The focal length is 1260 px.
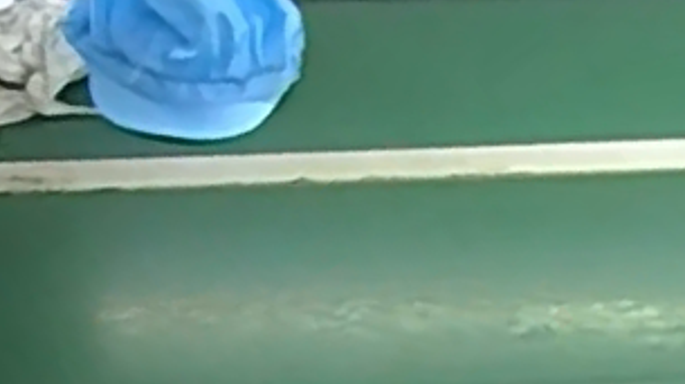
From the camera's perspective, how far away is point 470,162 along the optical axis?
1222 mm

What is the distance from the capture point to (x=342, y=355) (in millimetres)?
1356

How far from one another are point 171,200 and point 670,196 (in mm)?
501

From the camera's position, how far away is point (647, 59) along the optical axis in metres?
1.63

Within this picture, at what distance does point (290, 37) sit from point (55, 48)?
0.26 m

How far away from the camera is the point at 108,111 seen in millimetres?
1275

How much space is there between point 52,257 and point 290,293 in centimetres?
24.6

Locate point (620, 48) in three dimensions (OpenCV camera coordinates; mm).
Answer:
(352, -182, 1630)

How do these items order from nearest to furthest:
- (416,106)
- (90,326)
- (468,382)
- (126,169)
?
(468,382) → (126,169) → (90,326) → (416,106)

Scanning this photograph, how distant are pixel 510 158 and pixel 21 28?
20.93 inches

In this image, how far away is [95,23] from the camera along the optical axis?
4.330 ft

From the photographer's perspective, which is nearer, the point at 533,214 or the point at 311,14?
the point at 533,214

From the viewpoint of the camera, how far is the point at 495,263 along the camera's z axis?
4.252 feet

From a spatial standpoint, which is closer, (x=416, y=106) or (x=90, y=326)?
(x=90, y=326)

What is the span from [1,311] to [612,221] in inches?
24.78

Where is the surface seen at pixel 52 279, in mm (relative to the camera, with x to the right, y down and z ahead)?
(-293, 89, 1267)

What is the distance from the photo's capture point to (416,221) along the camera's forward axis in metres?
1.25

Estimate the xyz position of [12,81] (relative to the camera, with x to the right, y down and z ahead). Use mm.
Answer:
(-336, -112, 1270)

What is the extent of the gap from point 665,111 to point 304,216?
61.2 centimetres

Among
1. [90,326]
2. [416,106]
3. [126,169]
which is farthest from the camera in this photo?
[416,106]

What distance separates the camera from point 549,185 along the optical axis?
4.117 feet

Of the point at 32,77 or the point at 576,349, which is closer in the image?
the point at 576,349

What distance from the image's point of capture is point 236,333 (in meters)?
1.33
